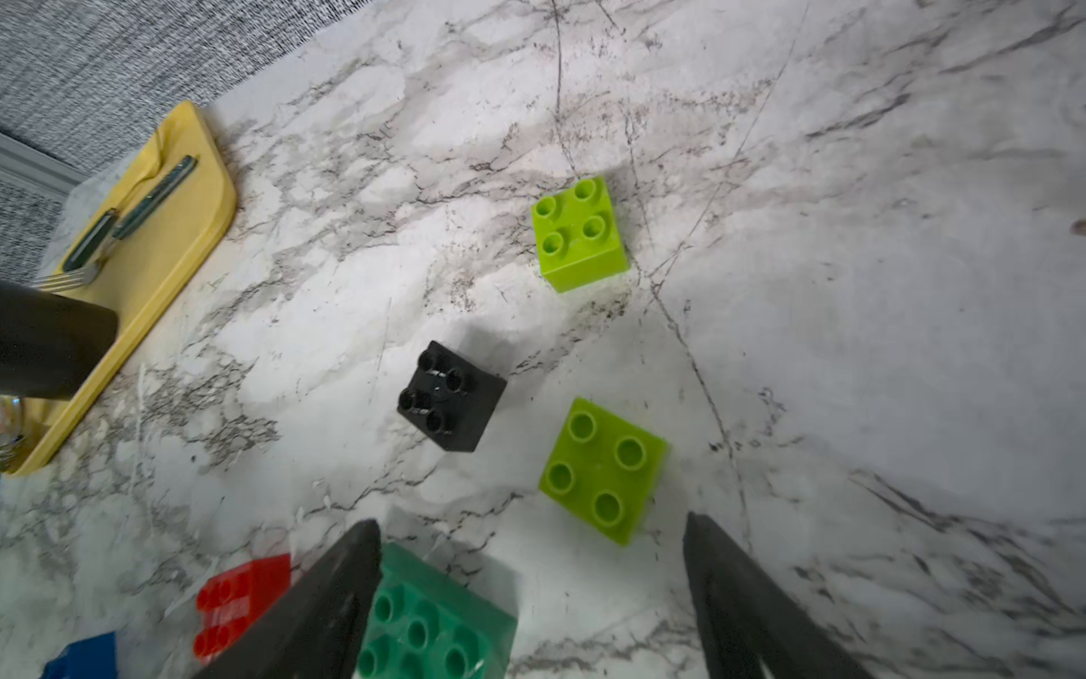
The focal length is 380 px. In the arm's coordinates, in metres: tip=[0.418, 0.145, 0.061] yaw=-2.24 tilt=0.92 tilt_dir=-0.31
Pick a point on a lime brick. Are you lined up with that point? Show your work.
Lime brick: pixel (605, 465)
Going straight down, the gripper lands at: (585, 530)
Gap right in the picture ≈ 0.014 m
Gap up in the picture ≈ 0.020 m
Picture right, in the arm's axes = (cos(yaw), sin(yaw)) = (cos(-2.24), sin(-2.24)) = (-0.620, -0.784)
Picture up, in the arm's axes = (-sin(yaw), cos(yaw)) = (0.784, -0.620)
Move = gap right * picture right + gap up * picture up = 0.014 * (-0.620, -0.784) + 0.020 * (0.784, -0.620) = (0.007, -0.023) m
Target = tip + move = (0.418, 0.145) + (0.007, -0.023) = (0.425, 0.122) m
Distance to move = sqrt(0.007^2 + (-0.023)^2) = 0.024 m
Lined up (within 0.02 m)? 0.024 >= 0.02, so no
